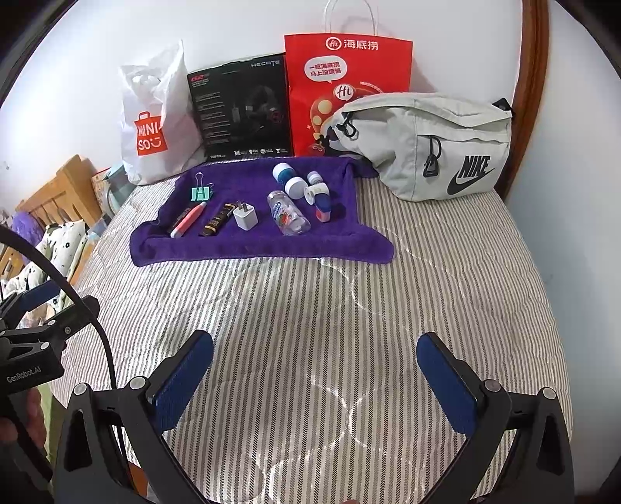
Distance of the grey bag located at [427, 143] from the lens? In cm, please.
29.6 centimeters
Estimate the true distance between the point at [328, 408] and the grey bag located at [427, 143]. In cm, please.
36.9 centimeters
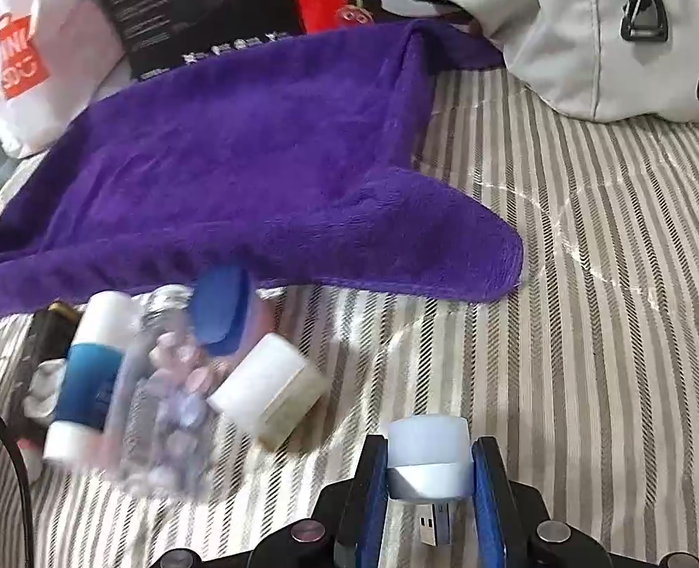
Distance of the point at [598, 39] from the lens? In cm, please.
16.9 centimeters
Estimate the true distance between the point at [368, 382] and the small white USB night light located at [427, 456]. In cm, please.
5.6 centimeters
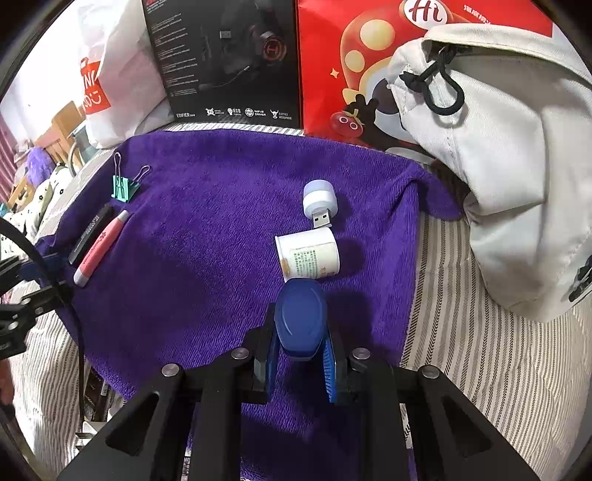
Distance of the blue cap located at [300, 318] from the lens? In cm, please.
9.2 centimeters
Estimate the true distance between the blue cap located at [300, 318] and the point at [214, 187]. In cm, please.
14.6 centimeters
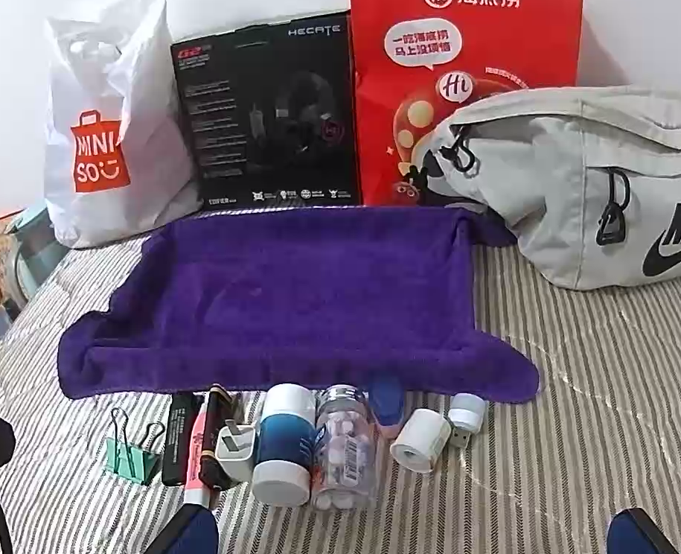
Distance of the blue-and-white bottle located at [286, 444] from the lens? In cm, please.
26.3 centimeters
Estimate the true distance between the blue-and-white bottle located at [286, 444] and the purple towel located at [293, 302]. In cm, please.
17.0 centimeters
